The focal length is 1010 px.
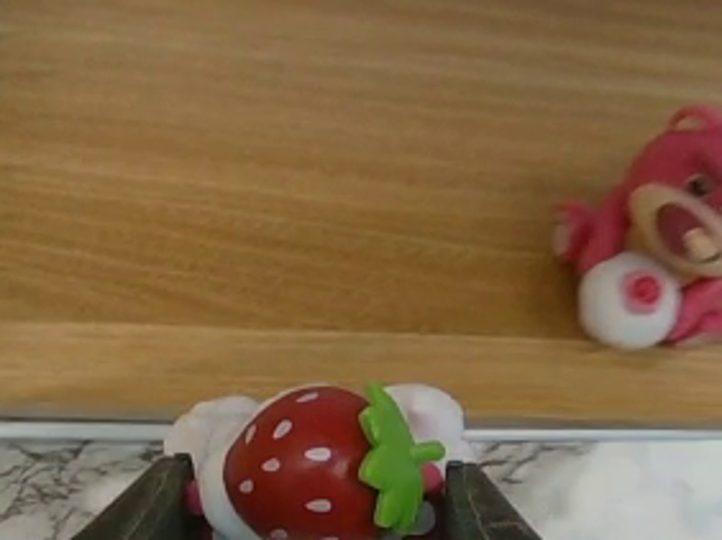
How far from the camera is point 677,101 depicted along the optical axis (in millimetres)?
287

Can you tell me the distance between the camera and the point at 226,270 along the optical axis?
0.235 m

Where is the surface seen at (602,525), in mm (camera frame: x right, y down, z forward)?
(59, 62, 238)

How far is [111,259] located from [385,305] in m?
0.064

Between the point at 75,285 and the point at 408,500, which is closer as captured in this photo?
the point at 408,500

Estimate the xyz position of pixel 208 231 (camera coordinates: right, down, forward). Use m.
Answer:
(-0.036, -0.009, 0.238)

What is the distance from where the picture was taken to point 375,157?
0.257 metres

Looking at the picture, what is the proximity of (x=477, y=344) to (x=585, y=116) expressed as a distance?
3.06 inches

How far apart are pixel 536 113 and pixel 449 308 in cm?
6.6

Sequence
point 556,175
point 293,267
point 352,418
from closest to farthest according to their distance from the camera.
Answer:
point 352,418, point 293,267, point 556,175

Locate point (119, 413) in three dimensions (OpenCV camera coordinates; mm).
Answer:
(-53, 32, 219)

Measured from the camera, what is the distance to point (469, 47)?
0.280 m

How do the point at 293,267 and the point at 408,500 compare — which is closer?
the point at 408,500

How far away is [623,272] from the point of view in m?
0.226

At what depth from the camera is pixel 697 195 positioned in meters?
0.212

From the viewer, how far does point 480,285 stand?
247mm

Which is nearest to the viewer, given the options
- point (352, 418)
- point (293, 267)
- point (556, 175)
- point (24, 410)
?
point (352, 418)

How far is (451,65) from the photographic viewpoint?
276 millimetres

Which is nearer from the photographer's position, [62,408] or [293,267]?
[62,408]

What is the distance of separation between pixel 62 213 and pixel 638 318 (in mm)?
133

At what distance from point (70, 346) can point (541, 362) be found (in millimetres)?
109

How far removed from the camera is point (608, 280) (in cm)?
22.6

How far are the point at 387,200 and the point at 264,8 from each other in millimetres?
64
